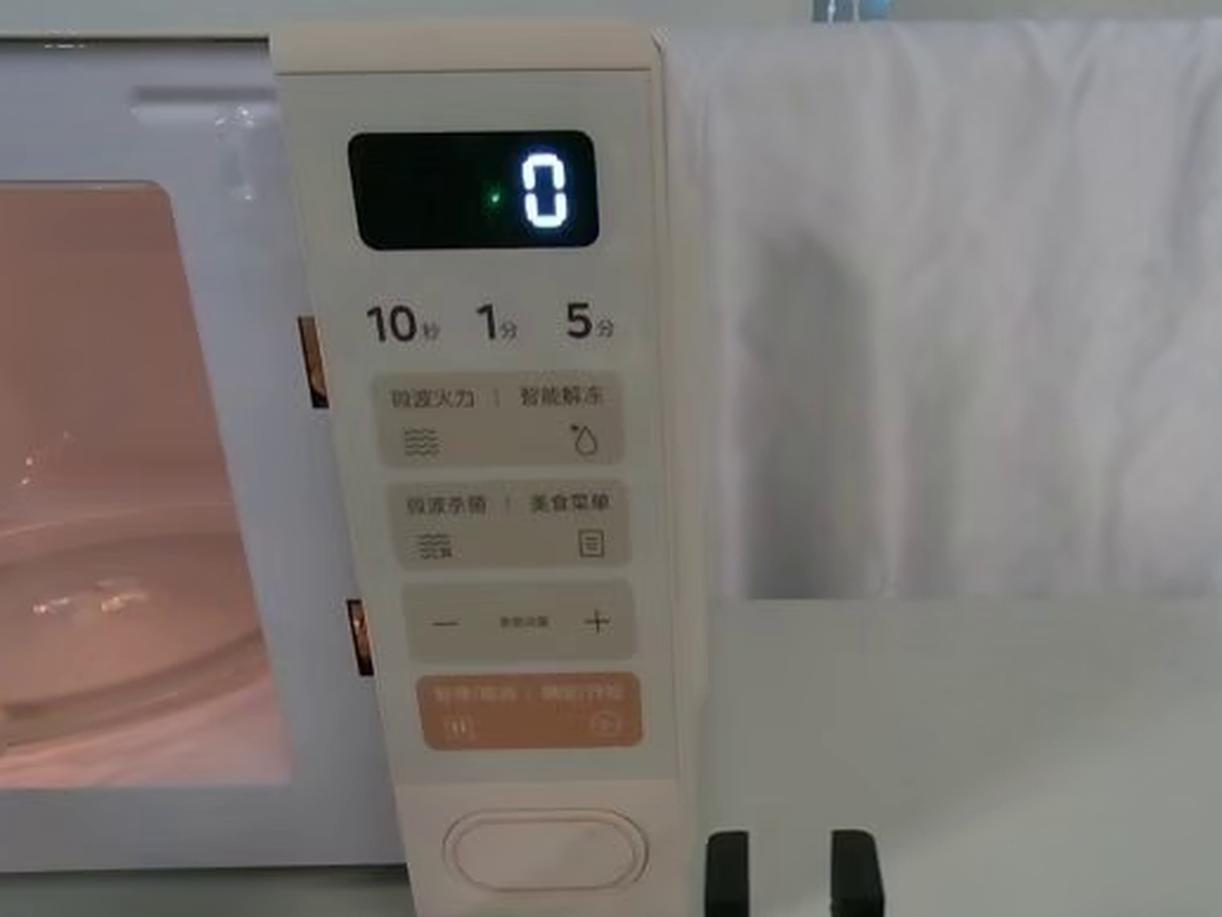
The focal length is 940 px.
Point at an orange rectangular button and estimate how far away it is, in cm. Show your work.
Location: (526, 714)
Opposite edges: (420, 713), (640, 709)
Apparent size = √((640 − 420)² + (713 − 709)²) = 220 px
Physical size ≈ 5.9 cm
Depth = focal length × physical size / apparent size = 940 × 5.9 / 220 = 25.2 cm
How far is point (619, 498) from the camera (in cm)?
22.8
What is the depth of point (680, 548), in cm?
24.3
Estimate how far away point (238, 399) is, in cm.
21.7
